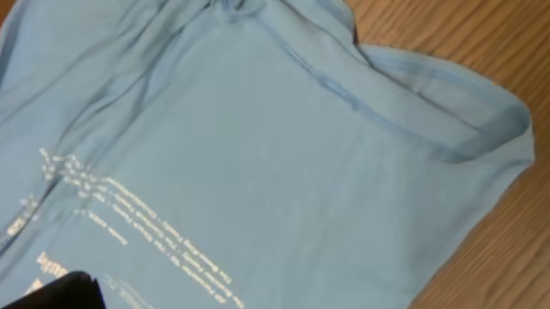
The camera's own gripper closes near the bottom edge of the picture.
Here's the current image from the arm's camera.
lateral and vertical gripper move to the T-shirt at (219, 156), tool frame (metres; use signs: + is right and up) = [-0.10, -0.13]
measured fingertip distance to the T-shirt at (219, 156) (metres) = 0.32
